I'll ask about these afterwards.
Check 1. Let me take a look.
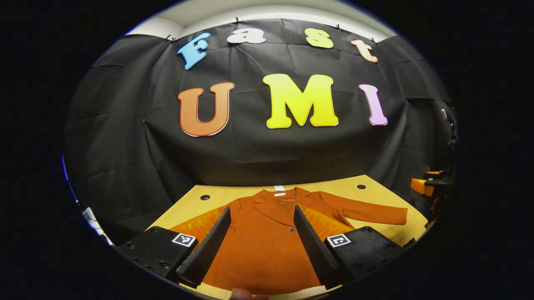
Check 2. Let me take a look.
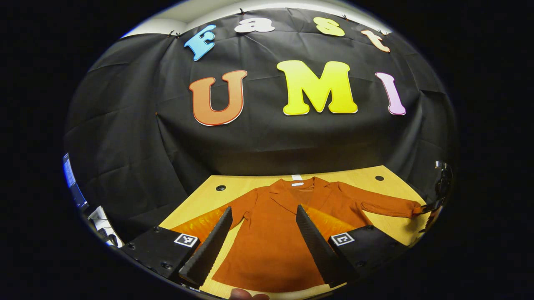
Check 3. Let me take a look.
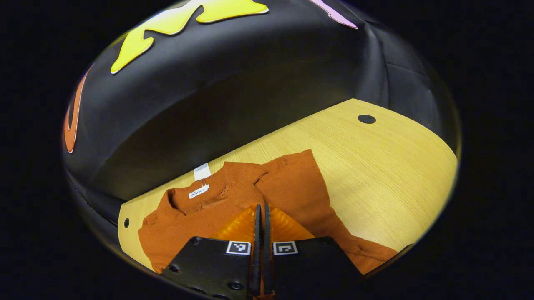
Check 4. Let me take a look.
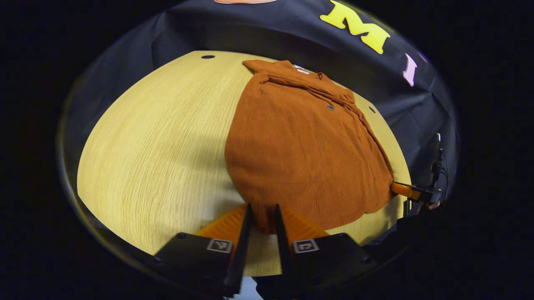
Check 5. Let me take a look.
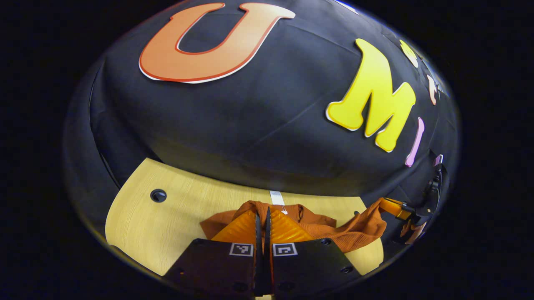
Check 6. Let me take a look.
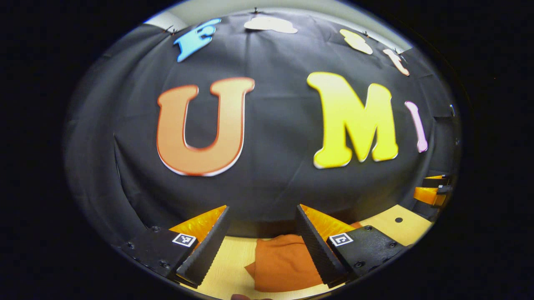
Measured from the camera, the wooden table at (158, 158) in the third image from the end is 13.3 cm away.
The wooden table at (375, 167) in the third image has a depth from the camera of 16.6 cm.
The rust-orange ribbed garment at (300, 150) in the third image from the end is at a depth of 19.4 cm.
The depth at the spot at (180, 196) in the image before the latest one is 31.6 cm.
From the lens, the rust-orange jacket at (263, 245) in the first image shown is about 30.0 cm away.
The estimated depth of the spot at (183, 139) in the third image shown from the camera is 24.8 cm.
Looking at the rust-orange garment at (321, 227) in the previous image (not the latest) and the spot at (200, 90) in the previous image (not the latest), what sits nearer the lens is the spot at (200, 90) in the previous image (not the latest).
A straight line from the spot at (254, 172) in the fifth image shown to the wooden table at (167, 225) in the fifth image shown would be 29.5 cm long.
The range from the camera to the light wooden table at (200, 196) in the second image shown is 56.2 cm.
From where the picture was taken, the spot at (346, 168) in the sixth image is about 31.9 cm away.
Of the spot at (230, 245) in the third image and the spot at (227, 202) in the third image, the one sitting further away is the spot at (227, 202) in the third image.
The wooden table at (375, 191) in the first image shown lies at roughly 49.3 cm from the camera.
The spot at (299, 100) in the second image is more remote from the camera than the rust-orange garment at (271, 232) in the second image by 18.4 cm.
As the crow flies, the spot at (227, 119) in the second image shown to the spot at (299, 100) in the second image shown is 34.2 cm.
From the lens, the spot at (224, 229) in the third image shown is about 8.7 cm away.
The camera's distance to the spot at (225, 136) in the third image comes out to 29.8 cm.
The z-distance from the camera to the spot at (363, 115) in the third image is 30.2 cm.
